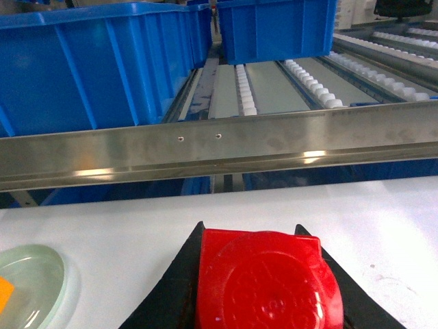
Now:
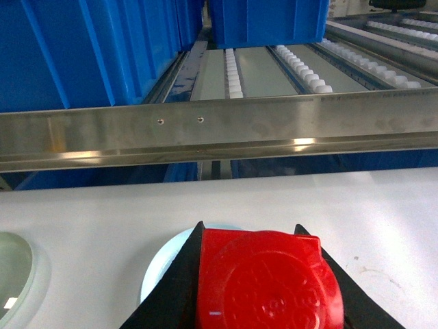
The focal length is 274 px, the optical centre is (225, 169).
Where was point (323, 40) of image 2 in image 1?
[330, 53]
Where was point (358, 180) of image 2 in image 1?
[371, 189]
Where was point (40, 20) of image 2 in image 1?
[73, 52]
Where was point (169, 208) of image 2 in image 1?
[188, 220]
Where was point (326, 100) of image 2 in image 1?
[337, 114]
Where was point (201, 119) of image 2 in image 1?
[219, 136]
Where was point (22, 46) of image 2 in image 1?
[57, 75]
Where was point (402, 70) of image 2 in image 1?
[409, 80]
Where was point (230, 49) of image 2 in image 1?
[241, 65]
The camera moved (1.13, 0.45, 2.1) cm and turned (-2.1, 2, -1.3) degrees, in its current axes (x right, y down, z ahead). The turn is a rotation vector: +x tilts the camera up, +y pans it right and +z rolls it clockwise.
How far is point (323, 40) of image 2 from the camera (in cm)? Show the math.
In image 1: (330, 53)
Lens distortion: small
Without the rotation = (330, 53) rotated by (2.1, -2, 1.3) degrees = (323, 45)
Disparity in y = 45 - 40 = 5 px, too small to triangulate
Estimated depth: about 82.0 cm
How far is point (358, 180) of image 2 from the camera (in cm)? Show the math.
In image 1: (371, 189)
Lens distortion: small
Without the rotation = (371, 189) rotated by (2.1, -2, 1.3) degrees = (358, 182)
Disparity in y = 182 - 180 = 2 px, too small to triangulate
Estimated depth: about 49.4 cm
